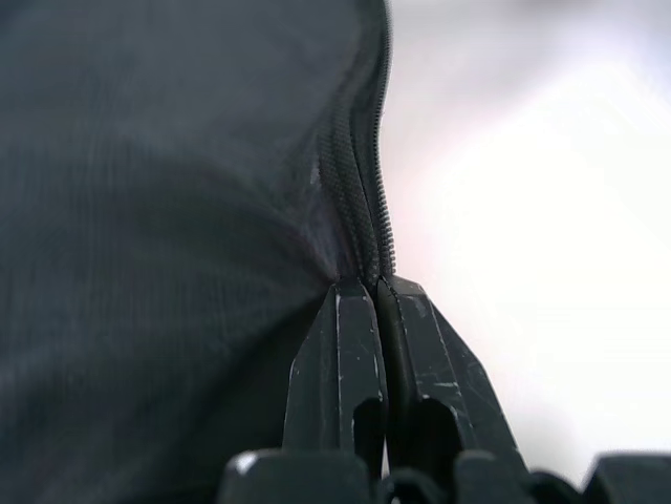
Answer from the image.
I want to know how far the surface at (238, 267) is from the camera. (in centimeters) roughly 11.1 centimeters
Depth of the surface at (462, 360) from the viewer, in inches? roughly 2.7 inches
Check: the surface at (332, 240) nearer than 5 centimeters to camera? no
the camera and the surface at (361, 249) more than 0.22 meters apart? no
